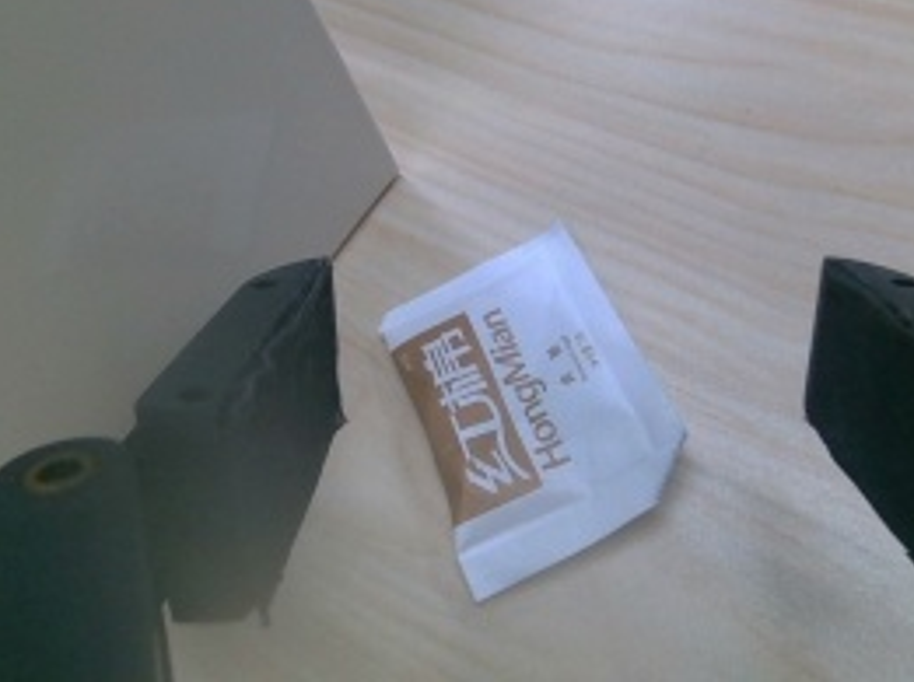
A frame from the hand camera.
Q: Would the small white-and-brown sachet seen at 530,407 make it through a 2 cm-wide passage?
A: no
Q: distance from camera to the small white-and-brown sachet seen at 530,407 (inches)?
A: 6.3 in
